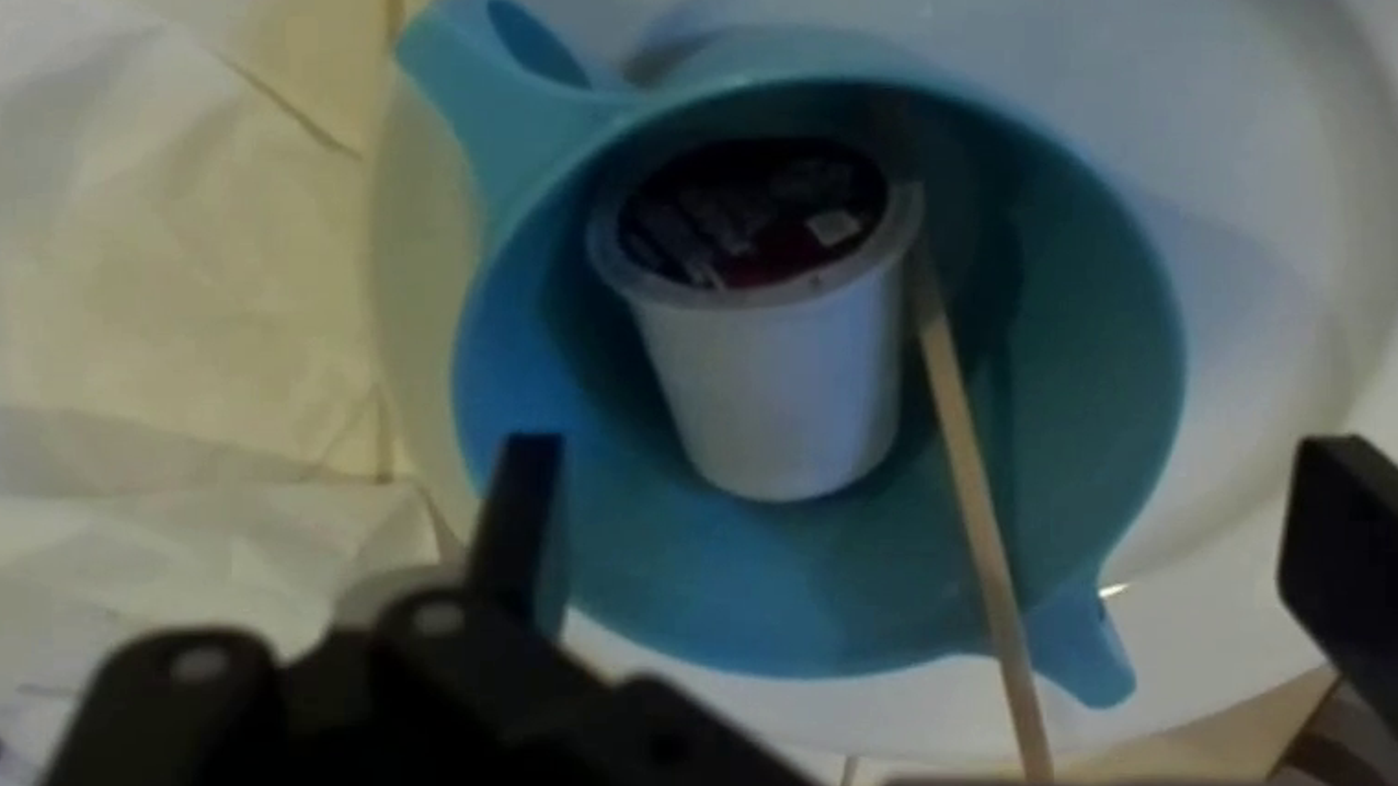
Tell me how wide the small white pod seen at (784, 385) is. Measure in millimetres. 43 mm.
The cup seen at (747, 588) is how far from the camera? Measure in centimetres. 21 cm.
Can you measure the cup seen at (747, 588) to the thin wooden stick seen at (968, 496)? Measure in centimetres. 4 cm.
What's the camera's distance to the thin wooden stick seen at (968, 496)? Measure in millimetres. 197 mm.
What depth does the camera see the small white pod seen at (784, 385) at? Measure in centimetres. 19 cm.
